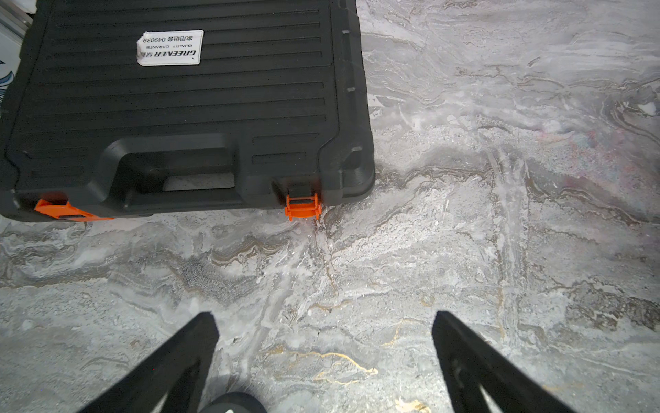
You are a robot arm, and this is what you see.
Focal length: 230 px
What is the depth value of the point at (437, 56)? Roughly 0.315 m from the viewpoint.
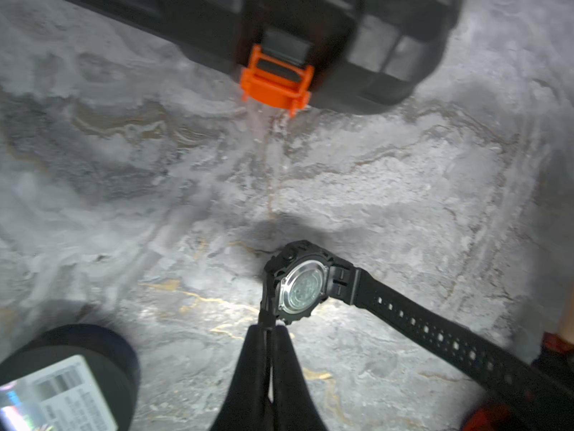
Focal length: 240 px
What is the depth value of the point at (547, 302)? Roughly 0.263 m from the viewpoint.
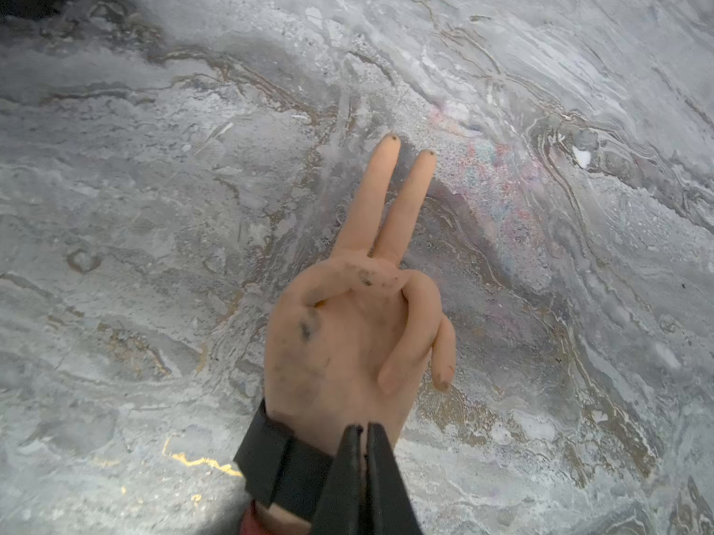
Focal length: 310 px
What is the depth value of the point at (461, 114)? Roughly 0.264 m from the viewpoint.
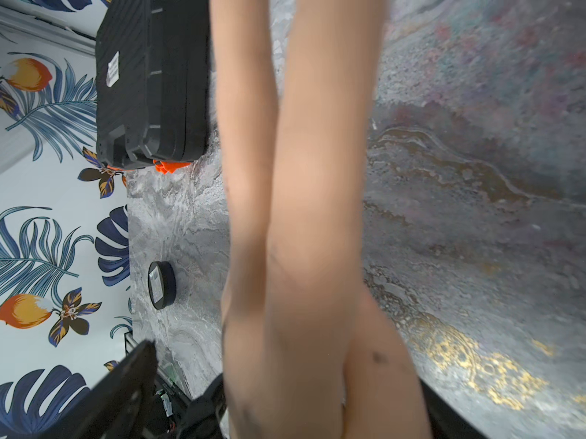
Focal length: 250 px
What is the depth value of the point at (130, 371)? Roughly 0.072 m from the viewpoint.
